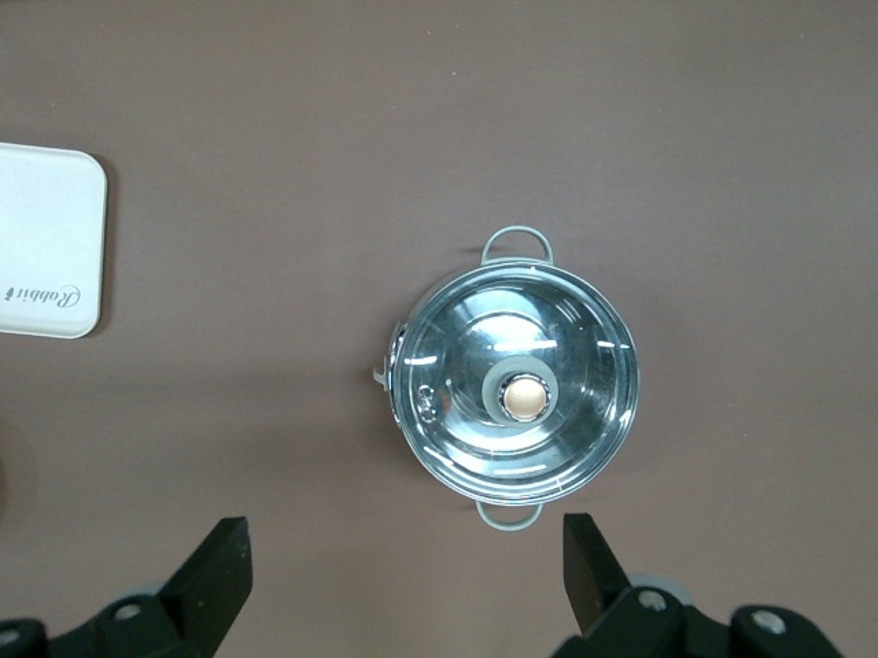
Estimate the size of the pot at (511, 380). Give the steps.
Real span: about 24.1 cm
Edge pixels: (425, 467), (602, 295)
Span in the image = sqrt((602 - 425)^2 + (467 - 295)^2) = 247 px
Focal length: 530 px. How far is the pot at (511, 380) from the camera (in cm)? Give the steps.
Distance = focal length * real span / span in the image = 530 * 24.1 / 247 = 51.7 cm
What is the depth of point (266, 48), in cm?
61.1
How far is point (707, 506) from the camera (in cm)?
66.7
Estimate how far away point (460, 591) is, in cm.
67.1
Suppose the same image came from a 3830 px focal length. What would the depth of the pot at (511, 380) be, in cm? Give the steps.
Distance = focal length * real span / span in the image = 3830 * 24.1 / 247 = 373.7 cm
